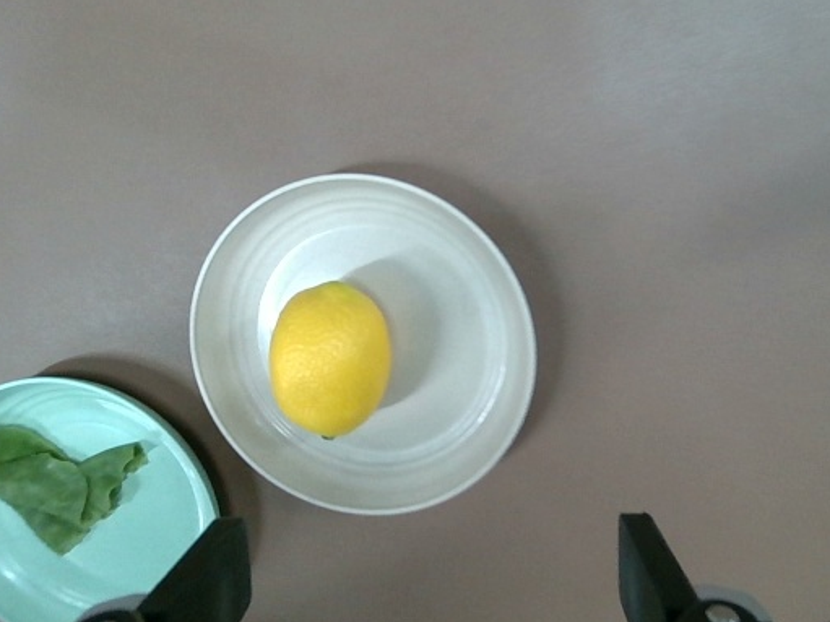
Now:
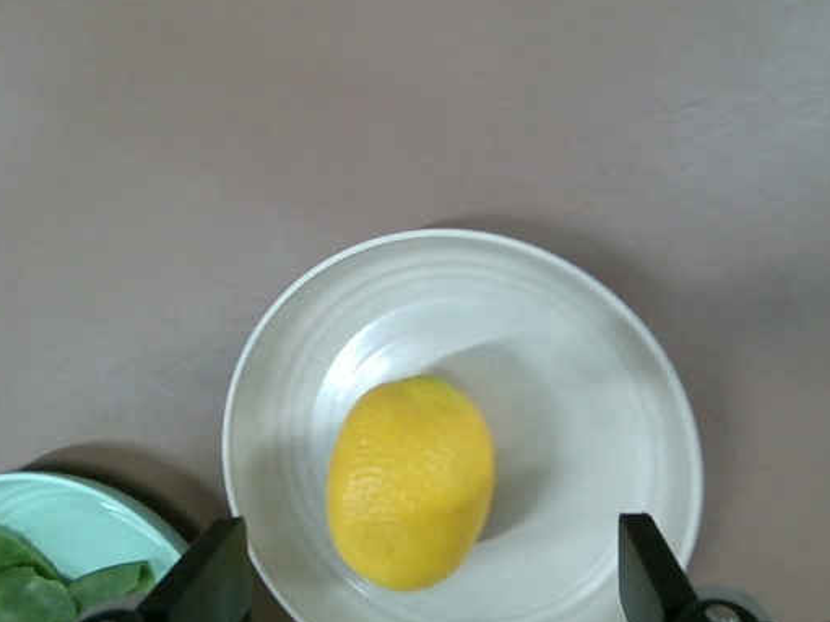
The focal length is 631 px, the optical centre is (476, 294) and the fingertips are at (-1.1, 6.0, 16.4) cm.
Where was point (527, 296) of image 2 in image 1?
[410, 222]
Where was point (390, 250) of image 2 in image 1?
[307, 191]
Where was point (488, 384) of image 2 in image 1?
[385, 287]
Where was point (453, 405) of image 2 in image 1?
[357, 302]
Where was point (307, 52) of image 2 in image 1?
[234, 39]
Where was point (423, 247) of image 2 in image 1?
[332, 188]
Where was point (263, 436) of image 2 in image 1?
[221, 339]
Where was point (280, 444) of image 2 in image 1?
[234, 344]
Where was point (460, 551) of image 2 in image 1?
[368, 408]
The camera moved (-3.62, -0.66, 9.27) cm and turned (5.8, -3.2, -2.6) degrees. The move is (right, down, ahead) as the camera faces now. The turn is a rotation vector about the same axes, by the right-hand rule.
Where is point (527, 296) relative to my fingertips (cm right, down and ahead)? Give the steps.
Same point in image 1: (410, 222)
Lens distortion: small
Without the rotation = (410, 222) rotated by (-5.8, 3.2, 2.6) degrees = (448, 284)
Parallax in x = 448 - 527 = -79 px
Pixels from centre = 448 - 476 = -28 px
Depth = (focal length * move right - pixels from centre * move ahead) / parallax = (631 * (-3.62) - (-28) * 9.27) / (-79) = (-2284.22 - (-259.56)) / (-79) = -2024.66 / (-79) = 25.6 cm
Right of the camera = (x - centre x) * depth / focal length = (527 - 476) * 25.6 / 631 = 2.1 cm
Down from the camera = (y - centre y) * depth / focal length = (296 - 294) * 25.6 / 631 = 0.1 cm
From the fingertips = (right, down, depth) - fingertips = (2.1, 0.1, 25.6) - (-1.1, 6.0, 16.4) = (3.2, -5.9, 9.2) cm
Would the fingertips close on that exact spot? no
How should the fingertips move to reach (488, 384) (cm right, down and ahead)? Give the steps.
Same point in image 1: (385, 287)
Lens distortion: small
Without the rotation = (385, 287) rotated by (-5.8, 3.2, 2.6) degrees = (419, 348)
Parallax in x = 419 - 488 = -69 px
Pixels from centre = 419 - 476 = -57 px
Depth = (focal length * move right - pixels from centre * move ahead) / parallax = (631 * (-3.62) - (-57) * 9.27) / (-69) = (-2284.22 - (-528.39)) / (-69) = -1755.83 / (-69) = 25.4 cm
Right of the camera = (x - centre x) * depth / focal length = (488 - 476) * 25.4 / 631 = 0.5 cm
Down from the camera = (y - centre y) * depth / focal length = (384 - 294) * 25.4 / 631 = 3.6 cm
From the fingertips = (right, down, depth) - fingertips = (0.5, 3.6, 25.4) - (-1.1, 6.0, 16.4) = (1.6, -2.4, 9.0) cm
Would the fingertips close on that exact spot? no
